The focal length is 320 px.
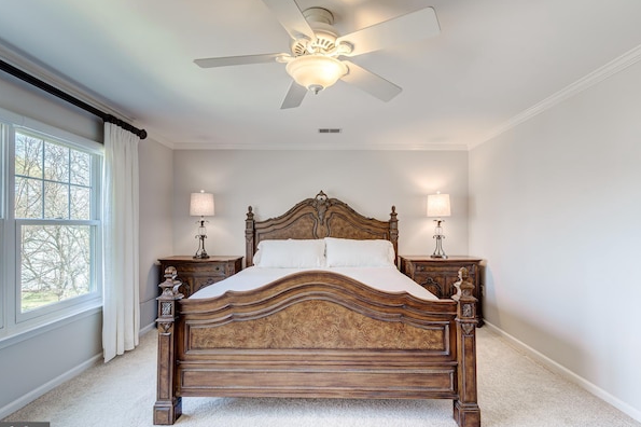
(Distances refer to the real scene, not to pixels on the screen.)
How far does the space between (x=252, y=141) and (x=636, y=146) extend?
12.4 feet

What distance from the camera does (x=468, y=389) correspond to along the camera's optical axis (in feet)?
6.59

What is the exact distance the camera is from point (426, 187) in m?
4.46

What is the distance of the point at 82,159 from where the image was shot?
9.65 feet

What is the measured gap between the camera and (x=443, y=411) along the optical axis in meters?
2.19

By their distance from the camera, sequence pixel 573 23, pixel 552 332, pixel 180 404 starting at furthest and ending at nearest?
1. pixel 552 332
2. pixel 180 404
3. pixel 573 23

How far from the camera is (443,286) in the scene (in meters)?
3.96

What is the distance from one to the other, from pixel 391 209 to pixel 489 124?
1.55 metres

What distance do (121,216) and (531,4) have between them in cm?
351

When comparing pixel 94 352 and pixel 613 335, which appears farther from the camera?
pixel 94 352

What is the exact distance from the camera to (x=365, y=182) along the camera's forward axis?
4443 mm

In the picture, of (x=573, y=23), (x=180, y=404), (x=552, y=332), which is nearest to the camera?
(x=573, y=23)

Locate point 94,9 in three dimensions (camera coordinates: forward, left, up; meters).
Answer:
(1.67, 1.18, 1.07)

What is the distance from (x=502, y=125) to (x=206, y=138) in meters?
3.59

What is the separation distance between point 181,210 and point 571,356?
15.0ft

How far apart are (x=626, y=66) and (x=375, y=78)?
1848 mm

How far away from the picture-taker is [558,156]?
283cm

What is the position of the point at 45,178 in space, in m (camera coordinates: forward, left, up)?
(2.56, 2.22, 0.28)

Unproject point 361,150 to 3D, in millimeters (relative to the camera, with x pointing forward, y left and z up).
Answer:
(4471, -574, 885)

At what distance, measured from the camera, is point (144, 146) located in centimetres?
375

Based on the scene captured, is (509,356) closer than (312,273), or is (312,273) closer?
(312,273)

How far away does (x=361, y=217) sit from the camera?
4.35 m

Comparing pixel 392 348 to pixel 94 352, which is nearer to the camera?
pixel 392 348
